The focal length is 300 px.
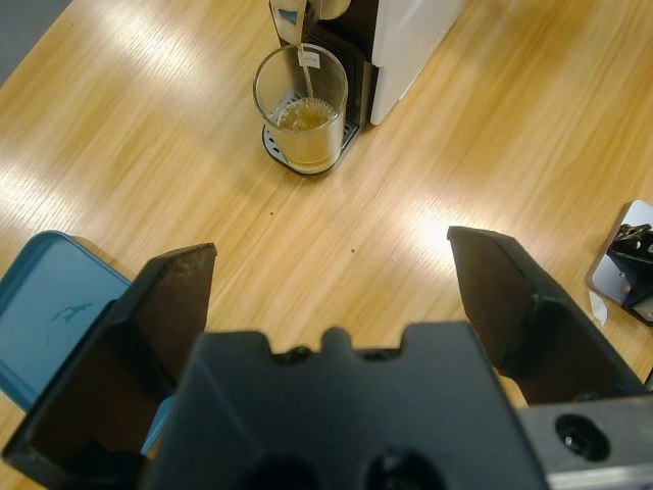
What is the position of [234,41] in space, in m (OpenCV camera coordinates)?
(-0.116, -0.260, 0.350)

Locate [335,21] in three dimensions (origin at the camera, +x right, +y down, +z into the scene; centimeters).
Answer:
(0.1, -16.3, 20.2)

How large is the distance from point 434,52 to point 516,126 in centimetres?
12.6

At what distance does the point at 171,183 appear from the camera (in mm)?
335

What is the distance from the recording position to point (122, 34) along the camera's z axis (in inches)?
13.93

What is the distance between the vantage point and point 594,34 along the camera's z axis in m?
0.346

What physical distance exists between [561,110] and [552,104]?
12mm

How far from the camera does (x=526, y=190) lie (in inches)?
12.90

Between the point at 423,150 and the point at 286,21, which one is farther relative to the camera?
the point at 423,150

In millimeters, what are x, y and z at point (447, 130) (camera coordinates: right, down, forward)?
(127, -150, 336)

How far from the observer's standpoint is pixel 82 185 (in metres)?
0.336

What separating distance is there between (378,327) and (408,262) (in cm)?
7.5

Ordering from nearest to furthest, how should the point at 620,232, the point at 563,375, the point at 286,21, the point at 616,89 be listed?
the point at 563,375, the point at 286,21, the point at 620,232, the point at 616,89

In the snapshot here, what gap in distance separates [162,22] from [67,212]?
249 millimetres

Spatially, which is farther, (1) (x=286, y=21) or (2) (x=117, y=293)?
(2) (x=117, y=293)

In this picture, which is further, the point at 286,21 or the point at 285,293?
the point at 285,293

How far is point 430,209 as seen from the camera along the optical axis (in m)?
0.328

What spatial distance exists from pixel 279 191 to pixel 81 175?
8.88 inches

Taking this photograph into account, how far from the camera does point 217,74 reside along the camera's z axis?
34.7 cm

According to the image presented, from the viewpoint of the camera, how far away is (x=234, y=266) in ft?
1.065

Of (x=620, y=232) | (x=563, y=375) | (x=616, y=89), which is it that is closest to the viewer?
(x=563, y=375)

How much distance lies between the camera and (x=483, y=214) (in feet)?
1.069

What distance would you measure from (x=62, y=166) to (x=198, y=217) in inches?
6.76
